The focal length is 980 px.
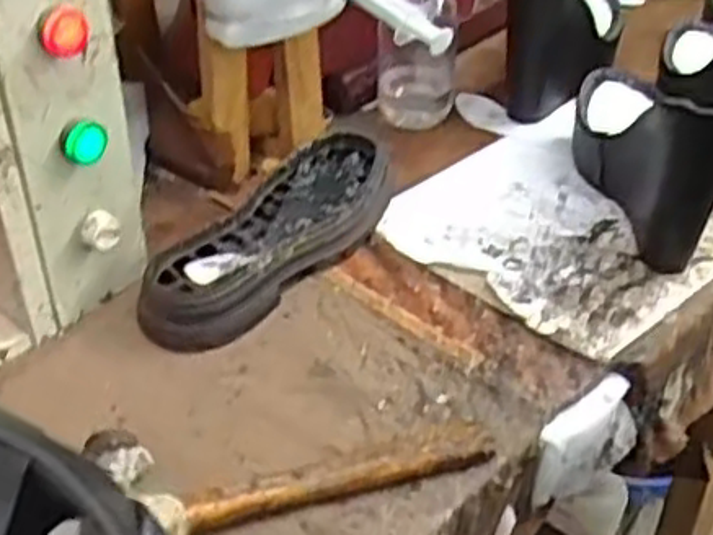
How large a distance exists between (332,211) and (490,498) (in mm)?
270

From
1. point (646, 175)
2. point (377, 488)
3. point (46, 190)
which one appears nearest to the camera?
point (377, 488)

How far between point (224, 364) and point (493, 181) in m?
0.290

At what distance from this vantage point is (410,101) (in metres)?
0.887

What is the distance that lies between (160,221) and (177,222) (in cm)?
1.6

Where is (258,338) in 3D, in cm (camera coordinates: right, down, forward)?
(-6.9, 5.0, 69.0)

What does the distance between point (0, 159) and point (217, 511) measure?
0.252 metres

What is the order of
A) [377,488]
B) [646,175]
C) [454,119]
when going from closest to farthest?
[377,488] < [646,175] < [454,119]

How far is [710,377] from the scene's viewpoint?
76.4 centimetres

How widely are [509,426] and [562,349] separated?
0.079 metres

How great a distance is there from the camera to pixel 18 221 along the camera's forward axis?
0.620m

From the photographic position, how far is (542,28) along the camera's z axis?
0.869 meters

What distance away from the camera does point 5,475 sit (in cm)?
21.7

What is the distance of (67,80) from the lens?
60.9cm

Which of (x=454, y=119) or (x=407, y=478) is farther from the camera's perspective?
(x=454, y=119)

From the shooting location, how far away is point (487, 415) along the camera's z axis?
62.8 cm

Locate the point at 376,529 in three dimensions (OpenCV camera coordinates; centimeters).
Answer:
(1.1, 15.0, 56.3)

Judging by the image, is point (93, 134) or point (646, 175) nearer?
point (93, 134)

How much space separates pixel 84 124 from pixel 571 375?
356 mm

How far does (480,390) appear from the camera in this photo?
649 mm

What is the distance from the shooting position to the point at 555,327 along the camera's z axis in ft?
2.236

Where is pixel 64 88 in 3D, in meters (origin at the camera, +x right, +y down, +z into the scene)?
(-0.183, -0.112, 0.610)
